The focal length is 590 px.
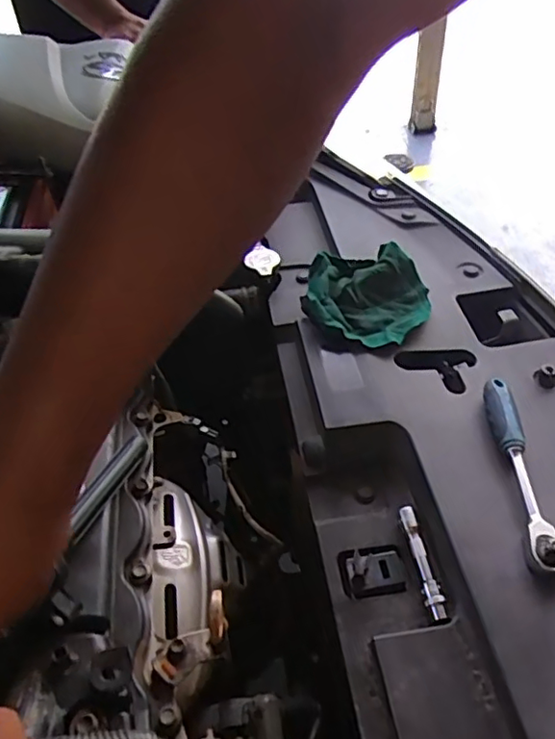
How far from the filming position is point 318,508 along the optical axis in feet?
1.700

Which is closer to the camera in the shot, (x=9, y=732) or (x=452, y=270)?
(x=9, y=732)

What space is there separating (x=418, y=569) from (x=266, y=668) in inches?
12.60

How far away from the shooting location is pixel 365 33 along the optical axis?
22.8cm

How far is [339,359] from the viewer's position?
59.9 cm

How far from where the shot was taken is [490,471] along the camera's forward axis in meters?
0.506

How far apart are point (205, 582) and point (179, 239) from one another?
1.290 feet

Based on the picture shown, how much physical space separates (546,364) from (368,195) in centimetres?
35.5

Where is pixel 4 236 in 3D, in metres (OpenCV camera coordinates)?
(-0.266, -0.130, 0.578)

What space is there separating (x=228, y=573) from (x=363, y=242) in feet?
1.441

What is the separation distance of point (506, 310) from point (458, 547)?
1.038ft

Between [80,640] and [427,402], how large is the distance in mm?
355

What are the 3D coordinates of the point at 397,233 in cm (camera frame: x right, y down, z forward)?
(15.6, -17.6, 76.9)

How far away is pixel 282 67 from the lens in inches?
8.79

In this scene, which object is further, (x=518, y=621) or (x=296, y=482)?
(x=296, y=482)

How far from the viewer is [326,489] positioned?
0.529m

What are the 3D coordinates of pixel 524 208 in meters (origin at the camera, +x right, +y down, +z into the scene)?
(0.835, -0.544, 2.013)

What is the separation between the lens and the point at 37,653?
368 millimetres

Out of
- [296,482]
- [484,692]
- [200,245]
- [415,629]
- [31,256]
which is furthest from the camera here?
[296,482]

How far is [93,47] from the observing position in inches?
32.38

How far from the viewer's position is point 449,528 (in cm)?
46.8

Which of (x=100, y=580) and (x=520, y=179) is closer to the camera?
(x=100, y=580)

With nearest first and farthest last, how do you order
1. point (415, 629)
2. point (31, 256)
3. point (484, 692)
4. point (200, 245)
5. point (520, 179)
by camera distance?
point (200, 245) < point (484, 692) < point (415, 629) < point (31, 256) < point (520, 179)
